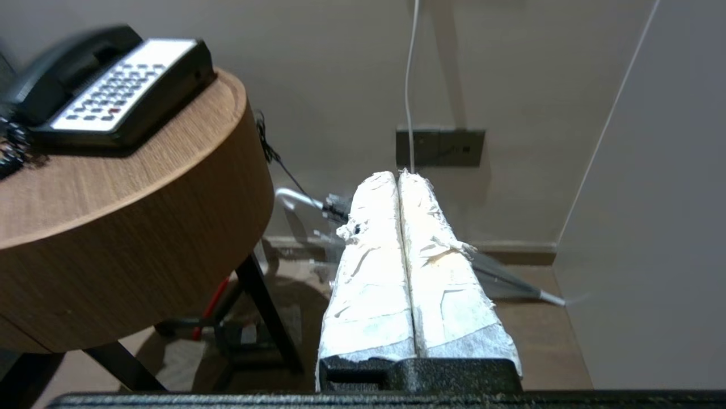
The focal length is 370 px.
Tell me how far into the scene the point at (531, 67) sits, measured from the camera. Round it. 62 cm
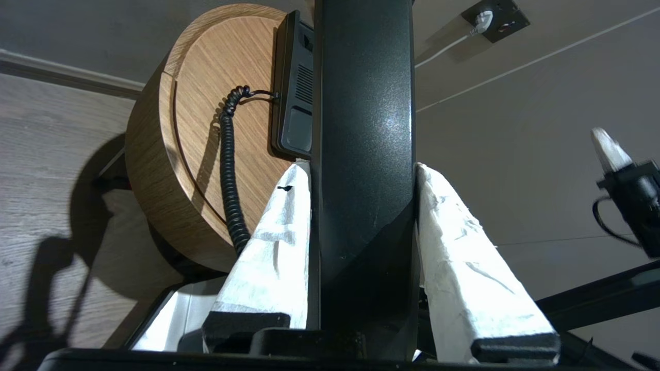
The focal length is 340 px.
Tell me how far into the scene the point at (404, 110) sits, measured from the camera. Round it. 11 cm
